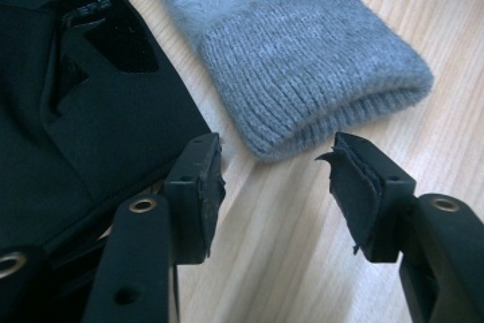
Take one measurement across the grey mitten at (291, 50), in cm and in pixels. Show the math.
Real span ≈ 7.8 cm
Edges: (215, 83), (375, 16)
Span in the image = √((375 - 215)² + (83 - 16)²) = 173 px
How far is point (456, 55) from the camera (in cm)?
15.4
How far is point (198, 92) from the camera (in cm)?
14.3
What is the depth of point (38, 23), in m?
0.139
